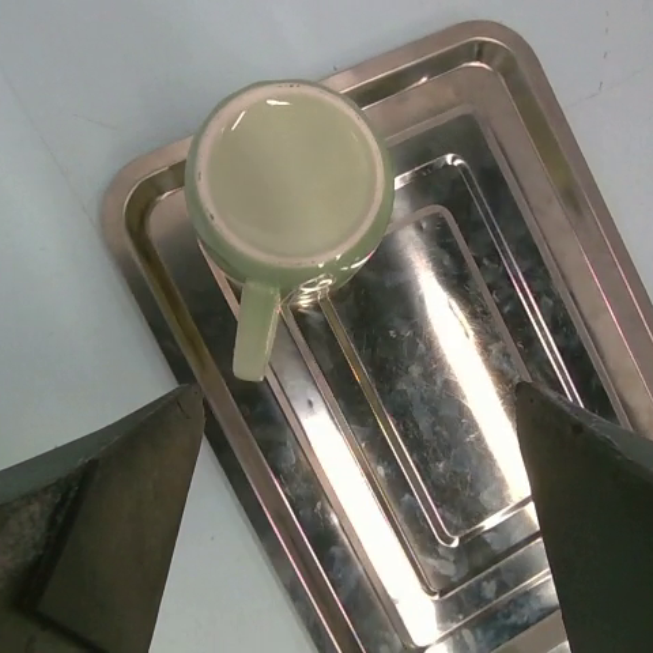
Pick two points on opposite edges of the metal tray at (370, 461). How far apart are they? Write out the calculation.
Real span ≈ 26.1 cm
Edges: (224, 464), (635, 273)
Span in pixels = √((635 − 224)² + (464 − 273)²) = 453 px
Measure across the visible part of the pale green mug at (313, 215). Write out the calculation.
Real span ≈ 7.7 cm
Edges: (204, 247), (393, 193)
Span in pixels = √((393 − 204)² + (247 − 193)²) = 197 px
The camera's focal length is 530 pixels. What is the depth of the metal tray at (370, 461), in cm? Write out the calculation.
Depth = focal length × real span / span in pixels = 530 × 26.1 / 453 = 30.5 cm
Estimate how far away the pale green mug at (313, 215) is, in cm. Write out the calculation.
Depth = focal length × real span / span in pixels = 530 × 7.7 / 197 = 20.7 cm
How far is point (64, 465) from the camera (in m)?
0.09
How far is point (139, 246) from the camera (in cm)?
27.6
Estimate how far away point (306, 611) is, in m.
0.28
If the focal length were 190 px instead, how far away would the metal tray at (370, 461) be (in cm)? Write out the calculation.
Depth = focal length × real span / span in pixels = 190 × 26.1 / 453 = 10.9 cm
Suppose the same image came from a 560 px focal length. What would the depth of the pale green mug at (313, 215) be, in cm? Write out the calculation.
Depth = focal length × real span / span in pixels = 560 × 7.7 / 197 = 21.9 cm
